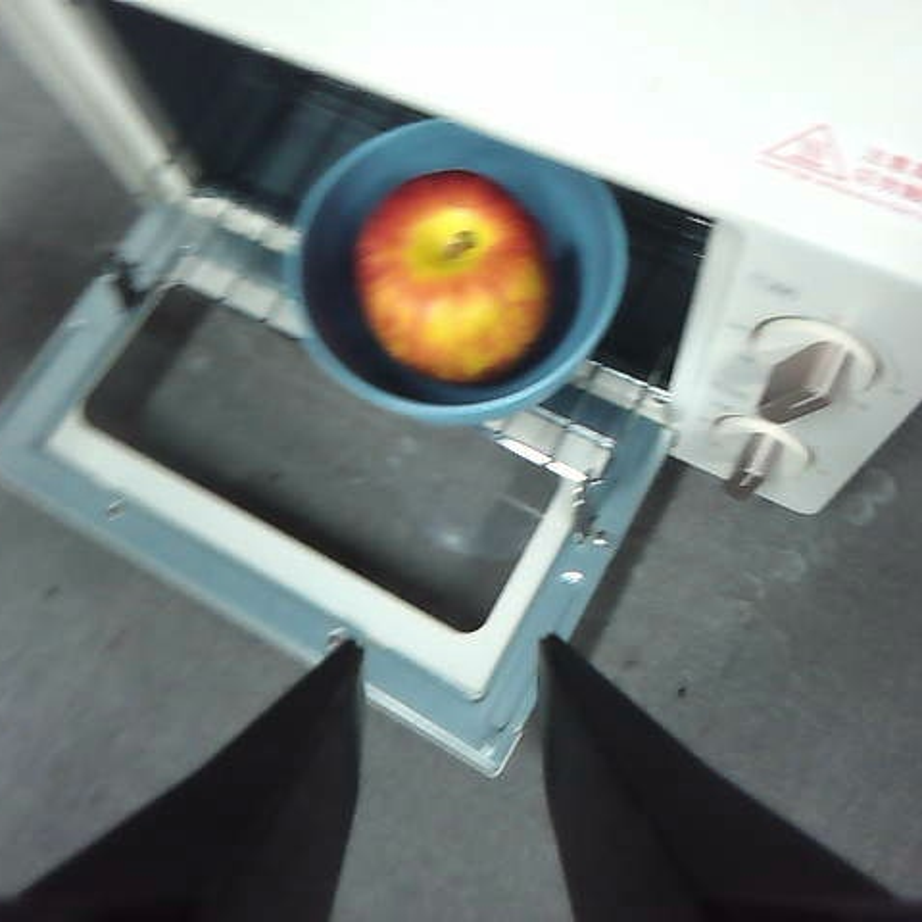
Prompt: How is the red heat-warning triangle positioned relative to the camera? Give its x, y, z in inches, where the axes are x right, y down, z forward.
Response: (3.6, -3.1, 8.7)

Prompt: Provide the 3D position vector of the apple in the camera's frame, axes x right, y down, z forward, in inches.
Response: (0.1, -2.7, 11.9)

